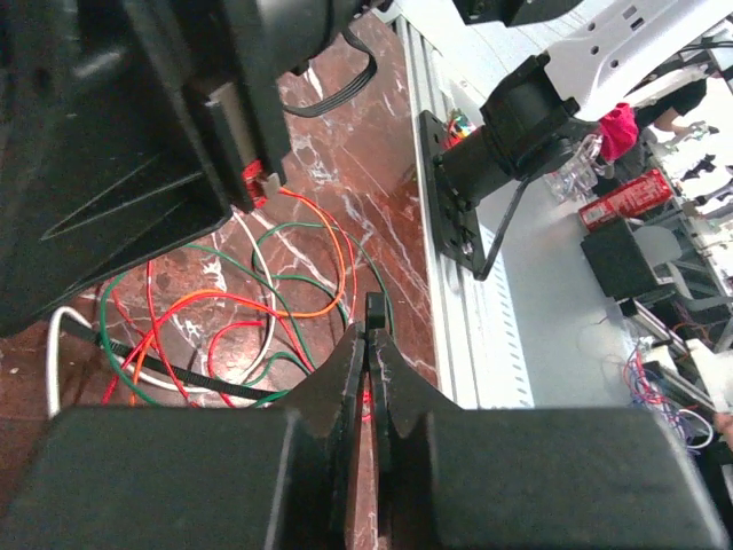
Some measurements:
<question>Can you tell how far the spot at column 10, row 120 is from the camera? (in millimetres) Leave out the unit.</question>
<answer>109</answer>
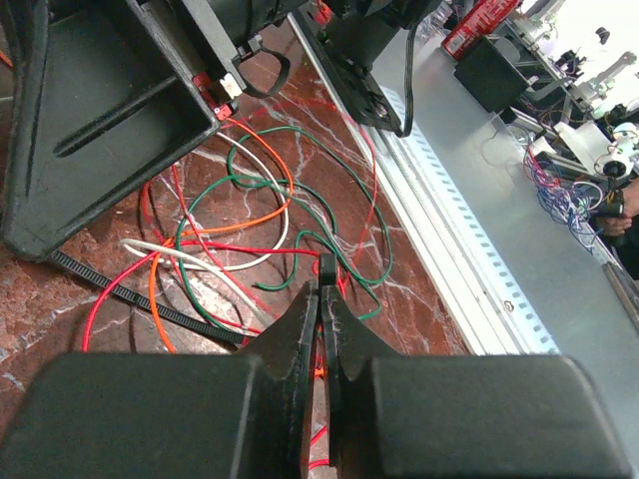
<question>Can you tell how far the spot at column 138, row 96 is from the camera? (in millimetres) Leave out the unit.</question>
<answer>135</answer>
